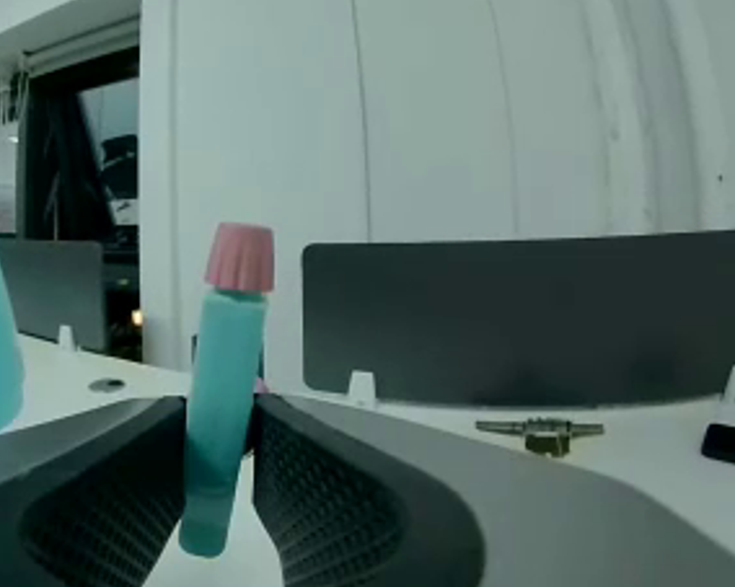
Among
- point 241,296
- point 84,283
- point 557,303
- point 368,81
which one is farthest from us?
point 368,81

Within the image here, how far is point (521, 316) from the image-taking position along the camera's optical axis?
0.569 meters

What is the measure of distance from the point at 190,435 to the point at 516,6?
93.4 cm

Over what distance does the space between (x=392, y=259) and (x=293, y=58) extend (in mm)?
512

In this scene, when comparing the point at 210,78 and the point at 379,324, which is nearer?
the point at 379,324

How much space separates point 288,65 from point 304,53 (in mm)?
45

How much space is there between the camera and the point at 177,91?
75.1cm

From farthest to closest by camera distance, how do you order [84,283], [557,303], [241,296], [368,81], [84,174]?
[84,174] → [368,81] → [84,283] → [557,303] → [241,296]

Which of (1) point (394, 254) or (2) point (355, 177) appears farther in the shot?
(2) point (355, 177)

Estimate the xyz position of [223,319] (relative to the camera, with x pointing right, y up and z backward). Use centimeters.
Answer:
(-3.3, -0.7, -9.0)

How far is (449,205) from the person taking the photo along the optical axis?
0.790 meters

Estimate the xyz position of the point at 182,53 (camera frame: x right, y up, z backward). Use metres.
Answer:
(-0.412, 0.570, -0.729)

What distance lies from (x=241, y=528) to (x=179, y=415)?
332 mm

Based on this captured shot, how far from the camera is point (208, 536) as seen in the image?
0.109 m

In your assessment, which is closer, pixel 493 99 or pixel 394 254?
pixel 394 254

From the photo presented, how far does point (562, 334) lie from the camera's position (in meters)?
0.566

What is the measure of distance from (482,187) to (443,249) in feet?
0.948

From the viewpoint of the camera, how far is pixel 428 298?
0.581m

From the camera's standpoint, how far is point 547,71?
0.725m

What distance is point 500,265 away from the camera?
555 mm

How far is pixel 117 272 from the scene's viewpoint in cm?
112.7

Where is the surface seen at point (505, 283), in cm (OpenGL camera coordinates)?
(18.8, 1.0, -56.0)

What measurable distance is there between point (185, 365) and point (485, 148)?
816 millimetres
